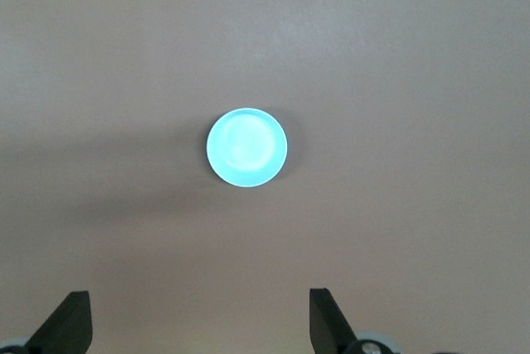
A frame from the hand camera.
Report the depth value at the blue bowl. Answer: 58.9 cm or so.
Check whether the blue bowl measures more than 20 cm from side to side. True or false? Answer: false
